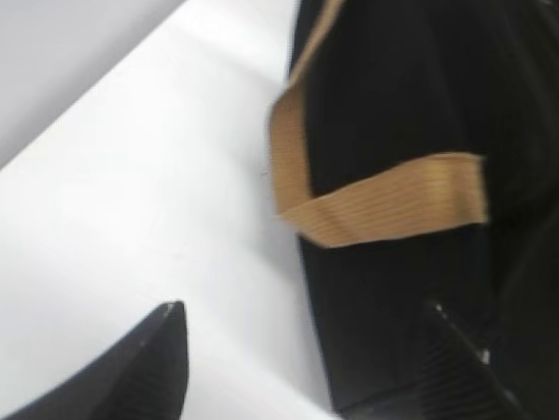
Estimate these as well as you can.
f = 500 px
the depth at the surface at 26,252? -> 37.8 cm
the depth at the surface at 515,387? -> 8.2 cm
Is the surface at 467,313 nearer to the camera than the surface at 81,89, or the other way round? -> the surface at 467,313
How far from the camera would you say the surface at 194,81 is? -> 44.9 cm
